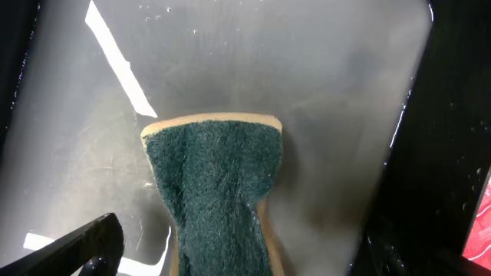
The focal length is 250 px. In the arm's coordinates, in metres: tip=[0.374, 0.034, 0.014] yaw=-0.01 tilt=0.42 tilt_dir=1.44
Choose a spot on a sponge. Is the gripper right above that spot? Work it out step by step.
Sponge: at (215, 191)
Spot straight below the gripper: (243, 226)
Offset right in the image ≈ -0.010 m
Offset up in the image ≈ 0.016 m
Image right, in the arm's axes = (cos(yaw), sin(yaw)) = (cos(-0.01), sin(-0.01)) = (1.000, -0.010)
Image up, in the arm's axes = (-sin(yaw), cos(yaw)) = (0.010, 1.000)
Move = offset right · image right + offset up · image up = -0.010 · (1.000, -0.010) + 0.016 · (0.010, 1.000) = (-0.010, 0.016) m
Target = tip + move = (0.374, 0.034) + (-0.010, 0.016) = (0.364, 0.050) m
Length of the move = √((-0.010)² + 0.016²) = 0.019 m
Lined up (within 0.02 m)? 0.019 < 0.02, so yes
